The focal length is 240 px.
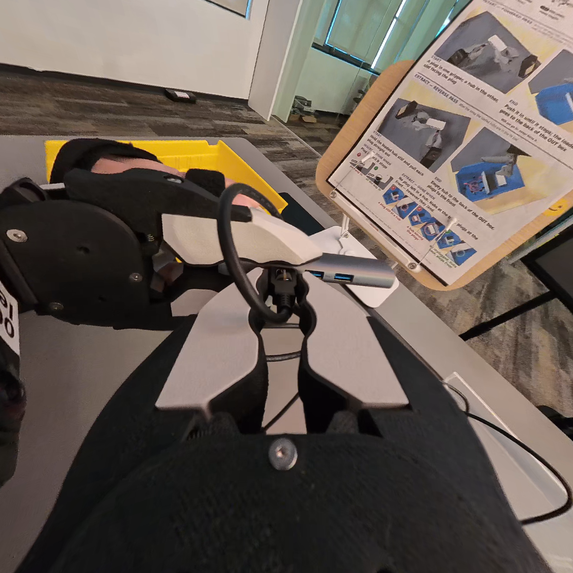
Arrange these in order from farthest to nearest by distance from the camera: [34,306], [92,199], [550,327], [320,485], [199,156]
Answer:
[550,327], [199,156], [34,306], [92,199], [320,485]

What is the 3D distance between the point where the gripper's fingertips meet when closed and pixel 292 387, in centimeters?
25.4

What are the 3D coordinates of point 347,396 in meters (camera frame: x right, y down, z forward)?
(0.016, 0.030, 0.065)

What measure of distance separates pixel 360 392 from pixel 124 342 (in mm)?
330

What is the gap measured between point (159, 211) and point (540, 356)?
2.960m

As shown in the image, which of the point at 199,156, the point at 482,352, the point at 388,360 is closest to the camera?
the point at 388,360

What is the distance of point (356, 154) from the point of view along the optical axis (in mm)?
434

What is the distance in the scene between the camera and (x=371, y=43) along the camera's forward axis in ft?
12.969

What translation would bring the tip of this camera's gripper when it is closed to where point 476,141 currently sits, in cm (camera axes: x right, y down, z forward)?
(27.8, -20.5, 20.6)

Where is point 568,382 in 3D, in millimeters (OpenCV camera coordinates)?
(2268, 770, 1930)

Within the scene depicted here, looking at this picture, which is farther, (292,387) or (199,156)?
(199,156)

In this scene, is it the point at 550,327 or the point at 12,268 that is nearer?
the point at 12,268

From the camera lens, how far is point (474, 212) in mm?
364

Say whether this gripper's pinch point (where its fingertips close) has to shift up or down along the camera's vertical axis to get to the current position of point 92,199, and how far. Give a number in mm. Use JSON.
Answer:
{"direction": "up", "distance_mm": 28}

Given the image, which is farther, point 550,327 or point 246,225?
point 550,327

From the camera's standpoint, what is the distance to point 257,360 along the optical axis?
0.076m

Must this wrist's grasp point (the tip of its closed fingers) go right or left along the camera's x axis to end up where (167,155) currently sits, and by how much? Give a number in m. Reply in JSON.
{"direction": "left", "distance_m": 0.215}

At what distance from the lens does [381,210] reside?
16.63 inches

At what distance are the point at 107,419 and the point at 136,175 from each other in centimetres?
8.8

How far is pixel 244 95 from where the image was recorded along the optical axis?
3028mm

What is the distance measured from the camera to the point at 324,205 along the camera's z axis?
2.225m

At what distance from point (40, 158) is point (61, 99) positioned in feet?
7.005

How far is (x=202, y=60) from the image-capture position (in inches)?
97.05

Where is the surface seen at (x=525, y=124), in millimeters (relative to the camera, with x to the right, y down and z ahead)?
(324, -220, 326)

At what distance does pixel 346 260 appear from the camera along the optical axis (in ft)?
0.533

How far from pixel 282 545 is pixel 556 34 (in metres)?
0.590

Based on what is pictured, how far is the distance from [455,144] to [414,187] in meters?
0.075
